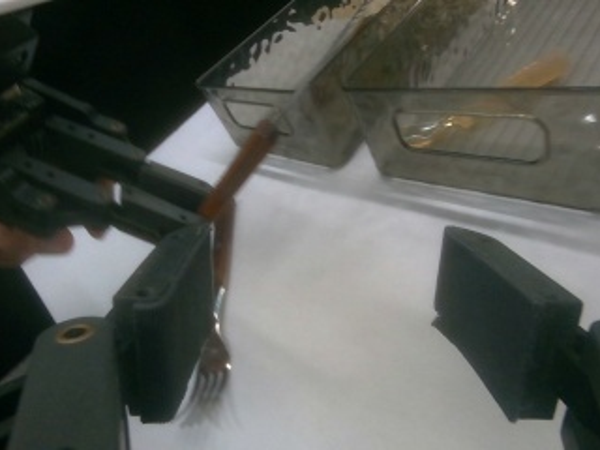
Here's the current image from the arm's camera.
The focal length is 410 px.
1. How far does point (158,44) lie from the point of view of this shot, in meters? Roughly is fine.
1.10
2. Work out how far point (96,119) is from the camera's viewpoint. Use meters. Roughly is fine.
0.21
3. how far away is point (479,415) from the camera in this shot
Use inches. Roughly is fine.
7
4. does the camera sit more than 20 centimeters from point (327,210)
Yes.
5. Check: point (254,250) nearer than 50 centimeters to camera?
Yes.
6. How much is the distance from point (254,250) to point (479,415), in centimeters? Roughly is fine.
18
